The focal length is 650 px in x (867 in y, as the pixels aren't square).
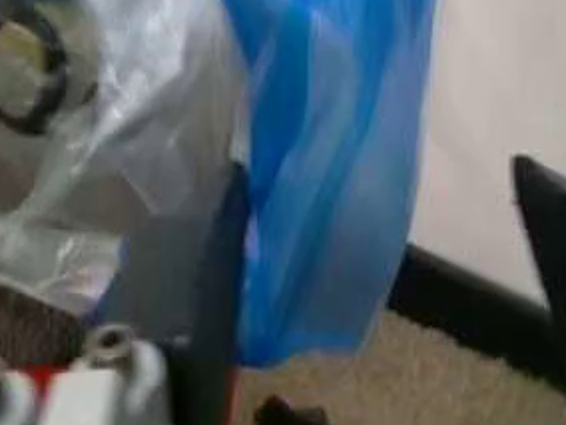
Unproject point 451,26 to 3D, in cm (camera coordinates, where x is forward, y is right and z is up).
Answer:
(45.4, 12.1, 9.9)

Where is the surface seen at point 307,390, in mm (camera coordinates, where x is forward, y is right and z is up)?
(476, 19, -98)

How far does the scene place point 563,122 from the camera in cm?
43.8

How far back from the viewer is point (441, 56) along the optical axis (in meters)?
0.464

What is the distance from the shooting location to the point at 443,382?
1.615ft

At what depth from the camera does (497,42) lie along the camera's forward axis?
1.455ft

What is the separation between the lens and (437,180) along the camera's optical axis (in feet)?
1.623

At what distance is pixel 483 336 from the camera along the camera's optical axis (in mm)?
505

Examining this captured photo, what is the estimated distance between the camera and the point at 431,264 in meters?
0.508

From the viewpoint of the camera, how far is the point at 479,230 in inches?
19.31

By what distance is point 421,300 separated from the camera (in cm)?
51.8
